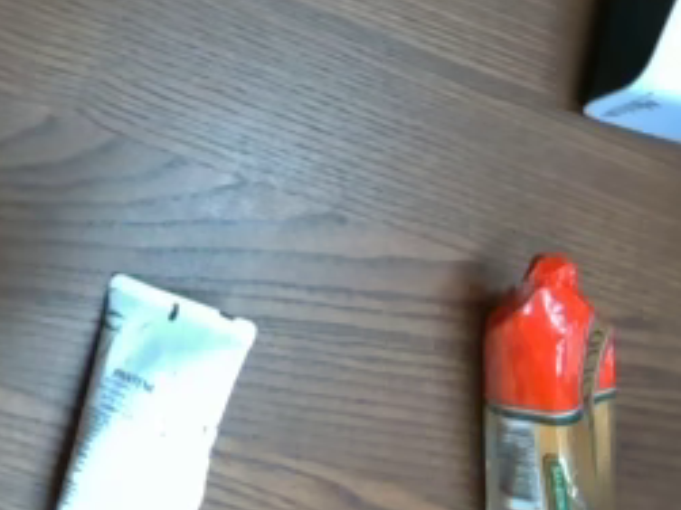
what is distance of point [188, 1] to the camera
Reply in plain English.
The distance from the camera to point [188, 1] is 0.396 metres.
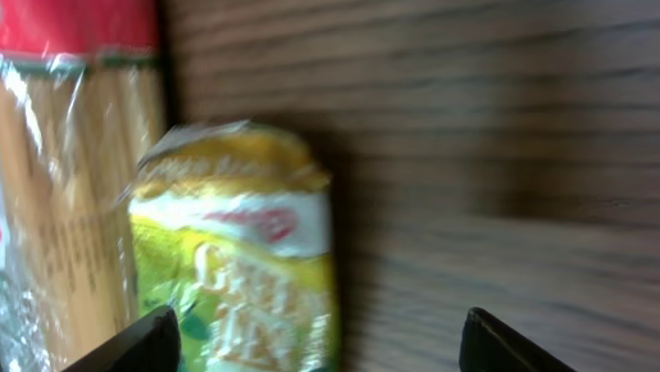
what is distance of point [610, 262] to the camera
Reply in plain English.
The distance from the camera to point [610, 262] is 0.112 metres.
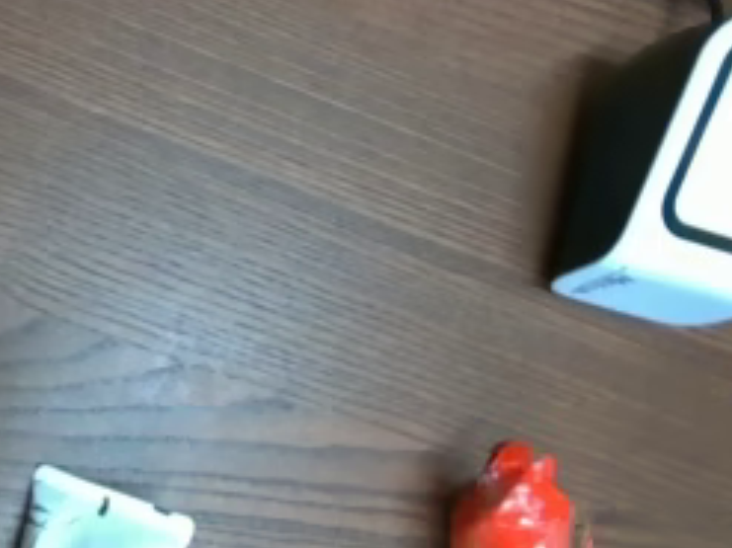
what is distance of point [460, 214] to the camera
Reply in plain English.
The distance from the camera to point [460, 214] is 0.473 metres.
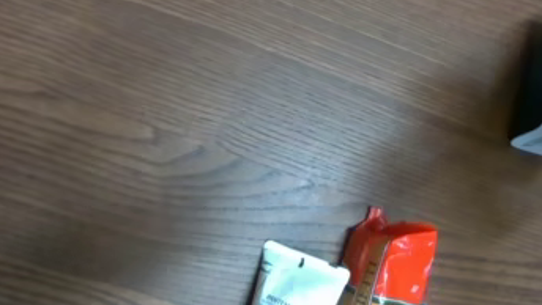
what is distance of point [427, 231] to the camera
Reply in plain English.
The distance from the camera to point [427, 231] is 0.391 metres.
